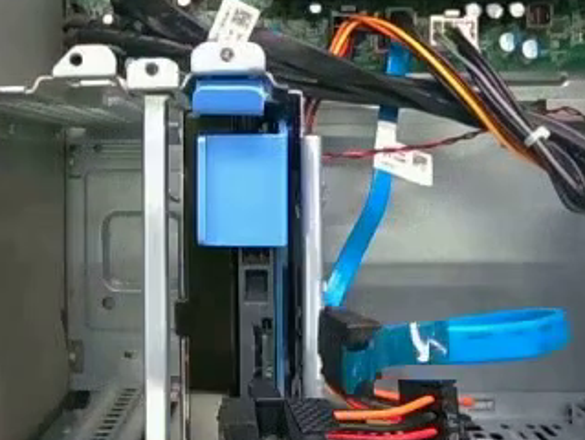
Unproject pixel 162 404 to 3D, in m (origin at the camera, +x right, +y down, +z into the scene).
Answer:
(-0.032, 0.044, 0.179)

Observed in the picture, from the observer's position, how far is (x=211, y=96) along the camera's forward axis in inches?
6.54

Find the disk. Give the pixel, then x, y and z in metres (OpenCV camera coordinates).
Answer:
(233,338), at (-0.015, 0.028, 0.180)

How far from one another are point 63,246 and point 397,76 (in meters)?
0.163

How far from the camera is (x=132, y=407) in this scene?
0.286 m

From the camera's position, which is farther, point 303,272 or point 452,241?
point 452,241

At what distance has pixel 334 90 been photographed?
0.257 metres

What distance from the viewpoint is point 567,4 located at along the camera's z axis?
313 millimetres

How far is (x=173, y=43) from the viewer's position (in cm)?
25.3

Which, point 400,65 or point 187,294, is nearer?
point 187,294

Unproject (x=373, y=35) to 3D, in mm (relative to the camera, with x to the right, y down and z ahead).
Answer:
(33, -77, 301)

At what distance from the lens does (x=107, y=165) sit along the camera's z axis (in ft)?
1.063

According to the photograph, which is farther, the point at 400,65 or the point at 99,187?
the point at 99,187

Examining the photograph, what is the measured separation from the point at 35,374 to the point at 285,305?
0.439 ft

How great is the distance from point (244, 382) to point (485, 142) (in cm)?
19.7

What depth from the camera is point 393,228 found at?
1.099ft

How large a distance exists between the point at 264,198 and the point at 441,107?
11.4 centimetres

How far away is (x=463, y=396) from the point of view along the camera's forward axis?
1.127 feet
